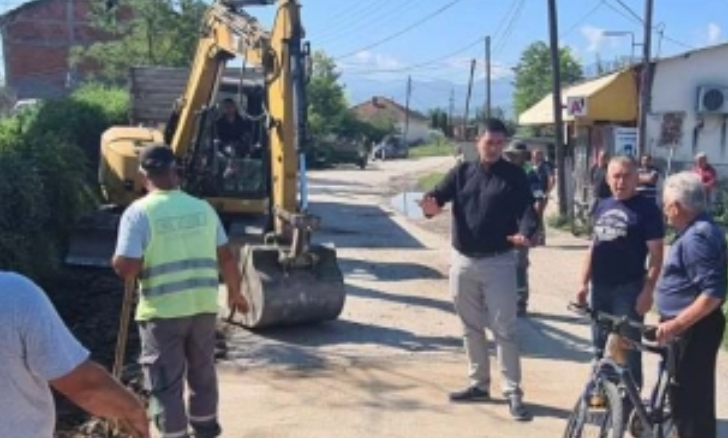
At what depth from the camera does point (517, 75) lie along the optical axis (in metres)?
68.0

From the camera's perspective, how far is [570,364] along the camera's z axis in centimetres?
799

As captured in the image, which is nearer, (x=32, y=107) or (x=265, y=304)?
(x=265, y=304)

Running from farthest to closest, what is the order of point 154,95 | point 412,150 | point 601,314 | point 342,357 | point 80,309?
1. point 412,150
2. point 154,95
3. point 80,309
4. point 342,357
5. point 601,314

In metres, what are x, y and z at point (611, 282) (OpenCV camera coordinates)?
(1.54, 0.42, 5.93)

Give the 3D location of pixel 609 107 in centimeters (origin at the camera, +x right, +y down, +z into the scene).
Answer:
(586, -260, 2342)

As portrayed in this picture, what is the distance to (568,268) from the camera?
14.2 m

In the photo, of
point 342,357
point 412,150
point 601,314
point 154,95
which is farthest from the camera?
point 412,150

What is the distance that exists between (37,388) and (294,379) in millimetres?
4727

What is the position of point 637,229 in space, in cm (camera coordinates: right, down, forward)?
(164, 9, 577)

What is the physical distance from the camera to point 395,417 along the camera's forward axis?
246 inches

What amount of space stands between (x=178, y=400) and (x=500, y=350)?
249 cm

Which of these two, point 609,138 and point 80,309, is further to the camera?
point 609,138

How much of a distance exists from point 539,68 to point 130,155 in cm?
5740

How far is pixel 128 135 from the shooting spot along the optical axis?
44.0 feet

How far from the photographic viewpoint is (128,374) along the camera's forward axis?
7551 millimetres

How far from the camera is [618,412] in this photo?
4657 millimetres

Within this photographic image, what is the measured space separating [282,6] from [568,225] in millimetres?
12350

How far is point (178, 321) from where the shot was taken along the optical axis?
5013mm

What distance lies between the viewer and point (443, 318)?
32.4 ft

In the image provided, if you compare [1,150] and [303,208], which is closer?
[303,208]

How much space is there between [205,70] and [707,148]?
1704cm

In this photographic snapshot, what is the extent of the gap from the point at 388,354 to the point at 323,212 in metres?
14.5
